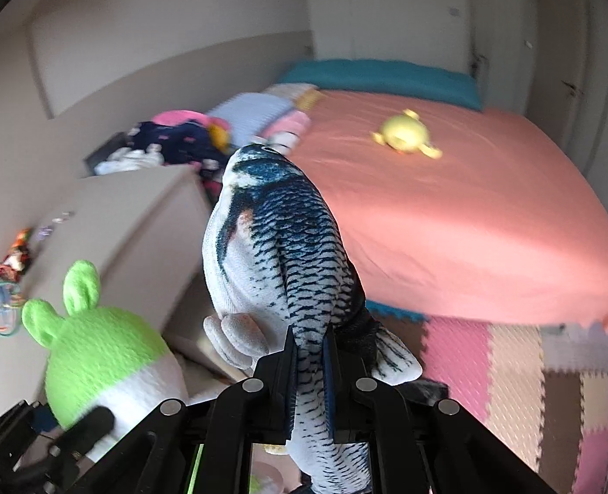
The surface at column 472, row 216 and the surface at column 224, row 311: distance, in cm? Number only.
76.7
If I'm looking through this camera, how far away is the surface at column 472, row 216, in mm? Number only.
661
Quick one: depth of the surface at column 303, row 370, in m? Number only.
0.097
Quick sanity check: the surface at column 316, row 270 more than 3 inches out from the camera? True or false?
True
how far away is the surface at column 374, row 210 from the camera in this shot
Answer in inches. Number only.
28.6
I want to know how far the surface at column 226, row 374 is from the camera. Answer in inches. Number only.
26.6
